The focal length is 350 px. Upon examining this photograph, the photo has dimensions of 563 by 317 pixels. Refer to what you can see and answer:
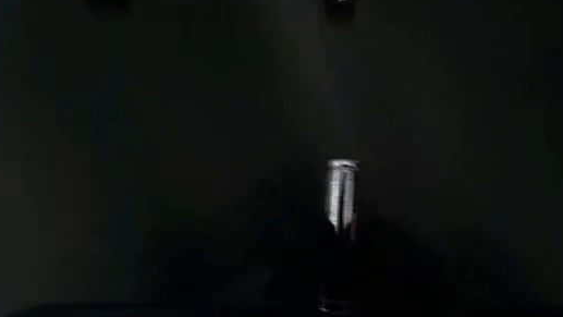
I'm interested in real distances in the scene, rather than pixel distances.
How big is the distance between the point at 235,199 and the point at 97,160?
1.63 inches

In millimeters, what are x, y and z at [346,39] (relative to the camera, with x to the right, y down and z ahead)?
(19, -34, 101)

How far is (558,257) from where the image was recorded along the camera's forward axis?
0.297 ft

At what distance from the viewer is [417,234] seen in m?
0.094

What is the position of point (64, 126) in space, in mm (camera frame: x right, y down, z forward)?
(-62, -9, 105)

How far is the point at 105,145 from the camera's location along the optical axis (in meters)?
0.104

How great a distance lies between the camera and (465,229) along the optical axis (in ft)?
0.306

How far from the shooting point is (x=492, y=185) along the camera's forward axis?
94 millimetres

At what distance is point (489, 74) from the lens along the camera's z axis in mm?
97

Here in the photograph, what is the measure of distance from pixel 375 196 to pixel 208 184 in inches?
1.84

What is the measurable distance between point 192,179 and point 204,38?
41 mm

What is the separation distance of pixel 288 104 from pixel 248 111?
11 mm

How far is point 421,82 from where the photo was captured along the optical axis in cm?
9.8

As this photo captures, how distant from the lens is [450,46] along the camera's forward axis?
0.322 feet

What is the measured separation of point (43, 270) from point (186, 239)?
42 millimetres

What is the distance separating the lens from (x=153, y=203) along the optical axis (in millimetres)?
101

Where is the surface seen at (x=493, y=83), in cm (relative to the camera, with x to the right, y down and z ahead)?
(6.0, -2.1, 9.6)
